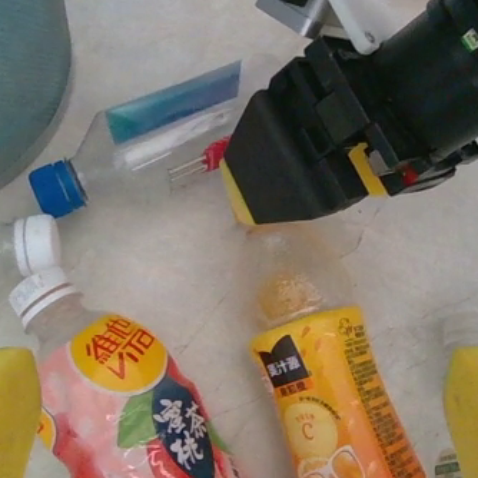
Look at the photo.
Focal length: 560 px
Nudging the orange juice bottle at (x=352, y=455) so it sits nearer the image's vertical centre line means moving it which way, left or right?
left
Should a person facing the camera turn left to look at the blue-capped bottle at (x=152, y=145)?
no
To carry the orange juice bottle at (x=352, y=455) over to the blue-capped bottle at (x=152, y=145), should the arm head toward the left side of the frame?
yes
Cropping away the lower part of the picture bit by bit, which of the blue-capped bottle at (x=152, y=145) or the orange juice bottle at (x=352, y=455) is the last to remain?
the blue-capped bottle
